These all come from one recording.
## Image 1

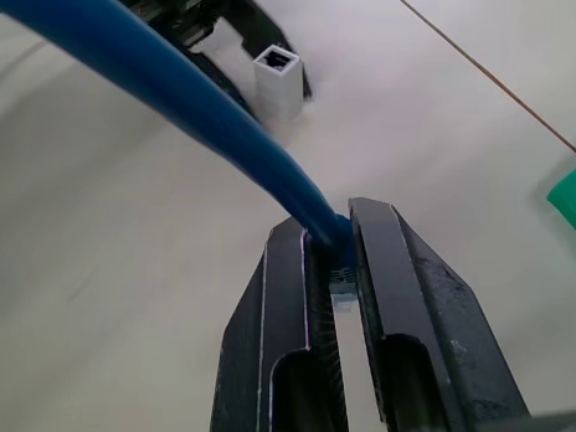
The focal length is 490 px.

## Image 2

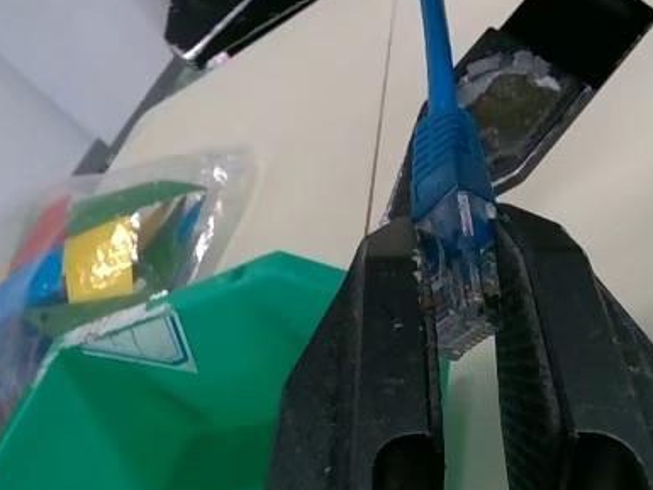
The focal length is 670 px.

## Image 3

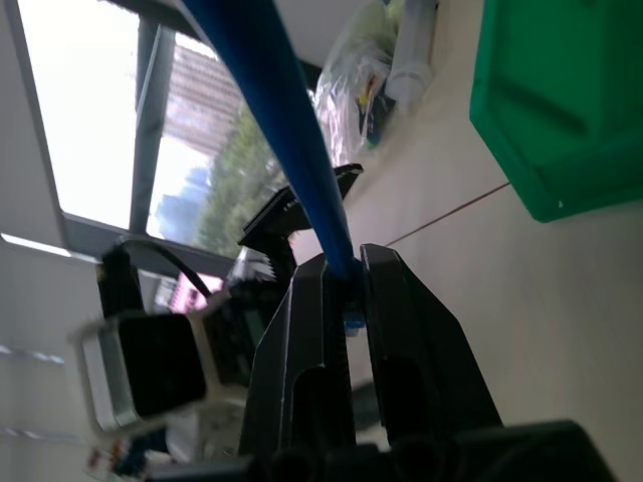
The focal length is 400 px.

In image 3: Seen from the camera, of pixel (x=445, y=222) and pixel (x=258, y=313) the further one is pixel (x=445, y=222).
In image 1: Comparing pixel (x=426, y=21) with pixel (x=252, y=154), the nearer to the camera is pixel (x=252, y=154).
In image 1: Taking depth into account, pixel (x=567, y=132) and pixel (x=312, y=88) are 13.9 cm apart.
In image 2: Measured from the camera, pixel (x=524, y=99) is 12.7 cm away.
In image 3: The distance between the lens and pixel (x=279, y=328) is 7.4 cm.
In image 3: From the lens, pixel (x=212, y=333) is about 17.8 cm away.
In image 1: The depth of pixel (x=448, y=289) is 7.0 cm.
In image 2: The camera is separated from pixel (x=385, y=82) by 43.3 cm.
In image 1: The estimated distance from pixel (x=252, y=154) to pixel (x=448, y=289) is 3.4 cm.
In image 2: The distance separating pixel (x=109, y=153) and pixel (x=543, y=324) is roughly 80.7 cm.
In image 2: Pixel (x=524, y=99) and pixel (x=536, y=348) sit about 7.4 cm from each other.
